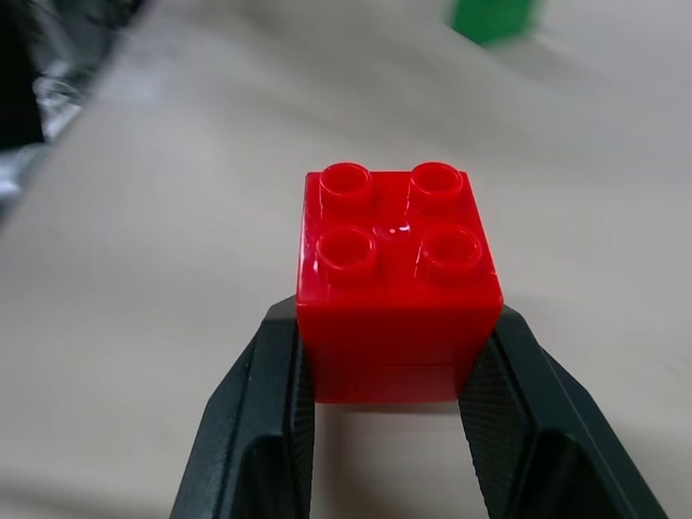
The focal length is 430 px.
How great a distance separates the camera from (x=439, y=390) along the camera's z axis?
8.3cm

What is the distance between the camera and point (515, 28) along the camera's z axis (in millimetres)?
210

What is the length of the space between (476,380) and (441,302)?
20mm

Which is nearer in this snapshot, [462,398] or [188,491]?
[188,491]

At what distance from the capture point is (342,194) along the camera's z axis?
0.251 feet

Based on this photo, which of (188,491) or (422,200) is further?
(422,200)

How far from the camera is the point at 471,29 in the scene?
20.8 centimetres

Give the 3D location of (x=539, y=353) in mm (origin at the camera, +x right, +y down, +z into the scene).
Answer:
(31, 15, 67)

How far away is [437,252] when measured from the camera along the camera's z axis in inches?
2.71

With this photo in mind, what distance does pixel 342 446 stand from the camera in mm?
93

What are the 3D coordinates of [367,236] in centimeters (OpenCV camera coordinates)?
(0.4, -0.4, 6.9)

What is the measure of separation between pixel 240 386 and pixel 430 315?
3.1 cm

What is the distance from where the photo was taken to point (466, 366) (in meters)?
0.077

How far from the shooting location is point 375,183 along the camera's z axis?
0.270 ft

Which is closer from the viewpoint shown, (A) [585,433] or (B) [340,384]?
(A) [585,433]

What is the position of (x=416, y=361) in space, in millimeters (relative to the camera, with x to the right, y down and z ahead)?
(14, 18, 76)

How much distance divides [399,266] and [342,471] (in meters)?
0.050

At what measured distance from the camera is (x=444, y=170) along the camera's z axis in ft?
0.262

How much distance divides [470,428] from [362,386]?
21mm

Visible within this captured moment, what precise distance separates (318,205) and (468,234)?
0.092ft
